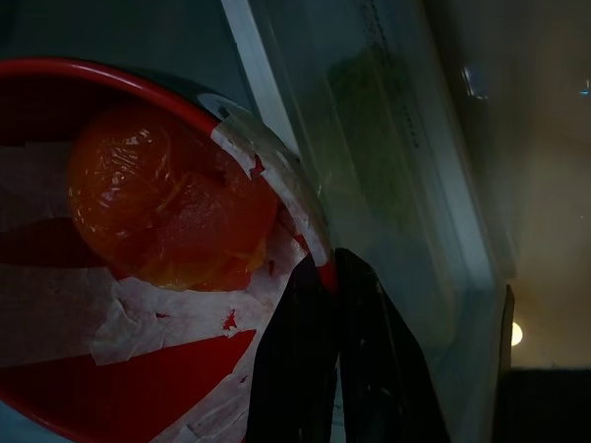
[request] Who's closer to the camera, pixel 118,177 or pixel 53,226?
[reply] pixel 118,177
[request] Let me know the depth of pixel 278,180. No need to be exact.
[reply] ~8 centimetres
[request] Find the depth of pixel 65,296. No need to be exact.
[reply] ~15 centimetres
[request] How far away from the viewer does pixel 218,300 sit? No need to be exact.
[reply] ~15 centimetres
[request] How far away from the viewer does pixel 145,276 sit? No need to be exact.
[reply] ~14 centimetres
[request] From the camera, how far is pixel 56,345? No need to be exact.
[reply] ~15 centimetres
